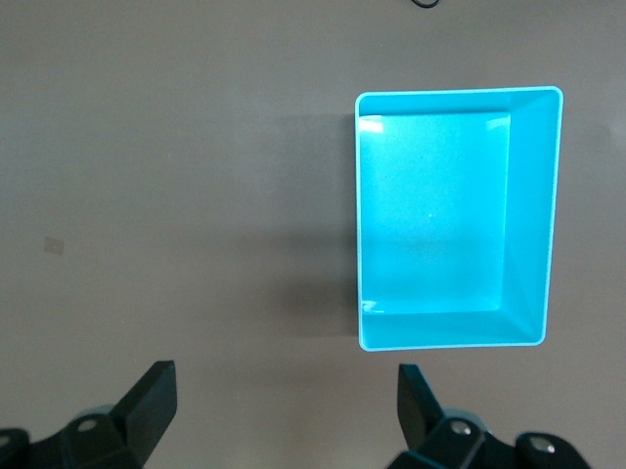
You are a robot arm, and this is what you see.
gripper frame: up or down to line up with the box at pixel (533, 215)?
up
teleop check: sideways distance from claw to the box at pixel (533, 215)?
right 29.4 cm
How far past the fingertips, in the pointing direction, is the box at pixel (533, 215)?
approx. 32.5 cm
